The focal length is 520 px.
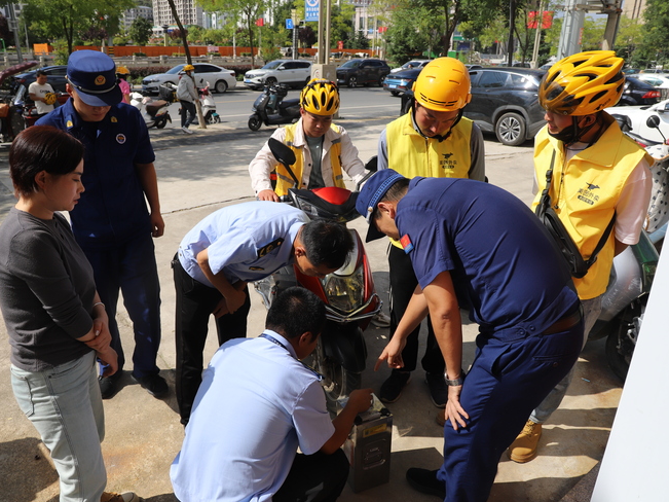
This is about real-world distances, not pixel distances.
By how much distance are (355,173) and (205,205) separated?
372 cm

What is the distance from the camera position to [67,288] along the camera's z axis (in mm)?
1896

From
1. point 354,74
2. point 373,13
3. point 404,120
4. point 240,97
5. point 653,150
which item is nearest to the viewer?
point 404,120

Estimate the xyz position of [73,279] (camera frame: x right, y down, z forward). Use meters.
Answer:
(-1.01, 0.11, 2.02)

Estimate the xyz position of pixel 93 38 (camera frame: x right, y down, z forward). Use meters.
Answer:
(-21.28, -18.70, 46.06)

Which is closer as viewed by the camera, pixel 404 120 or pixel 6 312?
pixel 6 312

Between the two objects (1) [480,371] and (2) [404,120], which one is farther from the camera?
(2) [404,120]

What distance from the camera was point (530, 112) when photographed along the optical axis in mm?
11248

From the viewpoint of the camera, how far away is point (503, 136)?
11.8m

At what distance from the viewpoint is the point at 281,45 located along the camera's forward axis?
172 ft

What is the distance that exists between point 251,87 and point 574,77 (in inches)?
953

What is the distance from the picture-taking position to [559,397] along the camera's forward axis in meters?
2.82

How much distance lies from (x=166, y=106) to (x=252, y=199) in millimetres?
7208

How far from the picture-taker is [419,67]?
26867 millimetres

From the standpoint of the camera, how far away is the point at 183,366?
9.51ft

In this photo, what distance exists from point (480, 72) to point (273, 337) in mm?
12118

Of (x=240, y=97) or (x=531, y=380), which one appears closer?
(x=531, y=380)

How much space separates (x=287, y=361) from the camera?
1923 mm

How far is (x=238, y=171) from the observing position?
8767mm

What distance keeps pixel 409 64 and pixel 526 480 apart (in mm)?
28208

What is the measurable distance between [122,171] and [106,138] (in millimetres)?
199

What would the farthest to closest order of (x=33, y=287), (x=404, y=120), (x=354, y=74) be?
(x=354, y=74), (x=404, y=120), (x=33, y=287)

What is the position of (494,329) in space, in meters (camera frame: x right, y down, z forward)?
(0.61, 0.30, 2.02)
